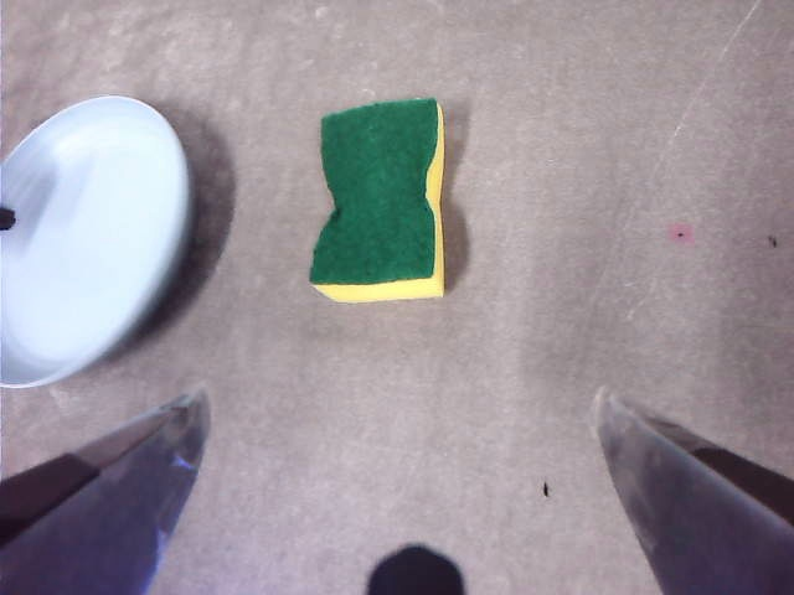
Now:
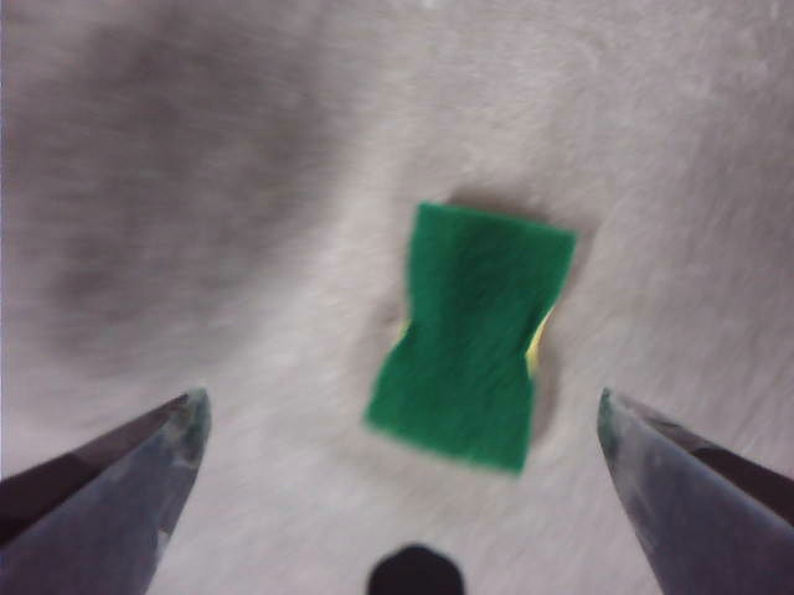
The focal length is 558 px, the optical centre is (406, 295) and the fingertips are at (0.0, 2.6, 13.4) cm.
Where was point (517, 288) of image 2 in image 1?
[405, 148]
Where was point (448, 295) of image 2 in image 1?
[355, 173]
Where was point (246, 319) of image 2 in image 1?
[218, 260]
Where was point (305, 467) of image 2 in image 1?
[287, 352]
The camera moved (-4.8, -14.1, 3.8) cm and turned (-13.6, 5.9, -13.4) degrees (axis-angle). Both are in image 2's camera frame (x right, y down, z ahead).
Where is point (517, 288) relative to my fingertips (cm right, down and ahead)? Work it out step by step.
Same point in image 1: (405, 148)
Lens distortion: small
With the camera's turn undone = (405, 148) rotated by (13.6, -5.9, 13.4) degrees = (399, -8)
Shift in y = -8 - 288 = -296 px
Pixels from centre = -8 - 295 = -303 px
Depth = (focal length * move down - pixels from centre * move ahead) / shift = (558 * (-14.1) - (-303) * 3.8) / (-296) = (-7867.8 - (-1151.4)) / (-296) = -6716.4 / (-296) = 22.7 cm
Right of the camera = (x - centre x) * depth / focal length = (517 - 406) * 22.7 / 558 = 4.5 cm
Down from the camera = (y - centre y) * depth / focal length = (288 - 295) * 22.7 / 558 = -0.3 cm
Offset = (right, down, depth) - fingertips = (4.5, -0.3, 22.7) - (0.0, 2.6, 13.4) = (4.5, -2.9, 9.3) cm
Is that point where the fingertips would close? no
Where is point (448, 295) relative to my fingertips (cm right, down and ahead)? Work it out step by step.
Same point in image 1: (355, 173)
Lens distortion: small
With the camera's turn undone = (355, 173) rotated by (13.6, -5.9, 13.4) degrees = (339, 5)
Shift in y = 5 - 295 = -290 px
Pixels from centre = 5 - 295 = -290 px
Depth = (focal length * move down - pixels from centre * move ahead) / shift = (558 * (-14.1) - (-290) * 3.8) / (-290) = (-7867.8 - (-1102)) / (-290) = -6765.8 / (-290) = 23.3 cm
Right of the camera = (x - centre x) * depth / focal length = (448 - 406) * 23.3 / 558 = 1.8 cm
Down from the camera = (y - centre y) * depth / focal length = (295 - 295) * 23.3 / 558 = 0.0 cm
Offset = (right, down, depth) - fingertips = (1.8, 0.0, 23.3) - (0.0, 2.6, 13.4) = (1.8, -2.6, 9.9) cm
Is that point where the fingertips would close? no
